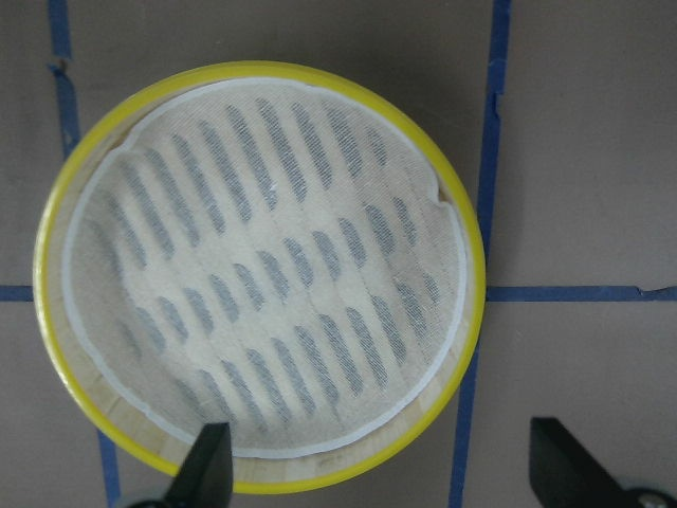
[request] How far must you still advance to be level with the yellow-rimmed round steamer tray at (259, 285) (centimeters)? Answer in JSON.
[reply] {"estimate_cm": 12.5}
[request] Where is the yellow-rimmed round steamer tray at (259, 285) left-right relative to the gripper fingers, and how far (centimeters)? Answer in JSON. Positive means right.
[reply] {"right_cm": -5.9}
